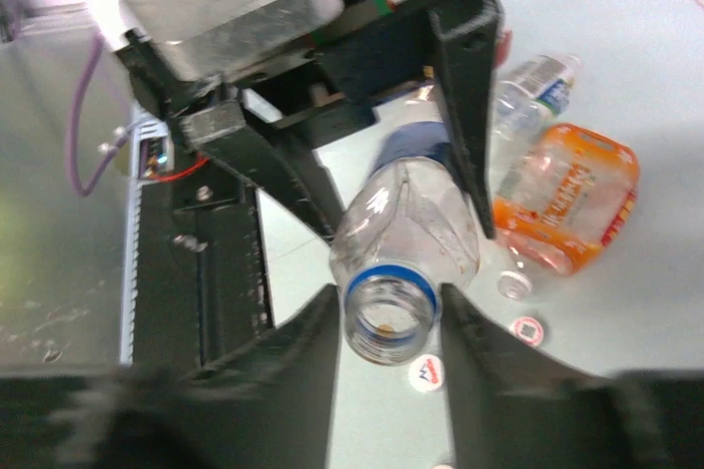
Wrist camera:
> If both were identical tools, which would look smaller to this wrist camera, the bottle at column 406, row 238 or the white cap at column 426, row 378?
the white cap
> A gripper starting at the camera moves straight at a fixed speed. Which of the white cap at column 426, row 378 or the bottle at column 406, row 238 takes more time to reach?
the white cap
